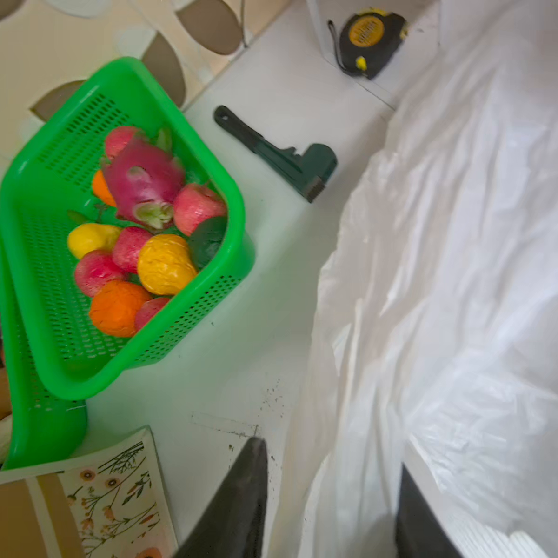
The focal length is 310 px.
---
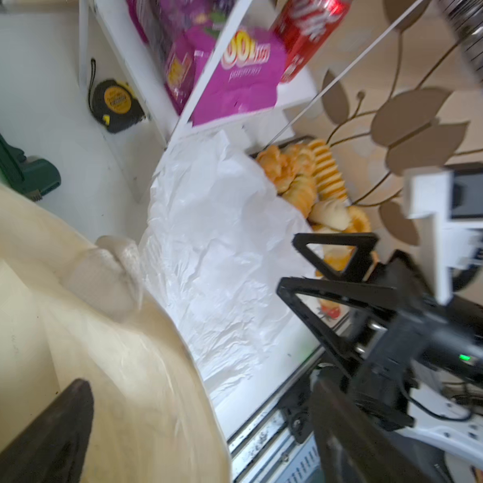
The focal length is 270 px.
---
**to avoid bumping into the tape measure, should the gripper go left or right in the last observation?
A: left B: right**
B

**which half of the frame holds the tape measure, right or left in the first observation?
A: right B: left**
A

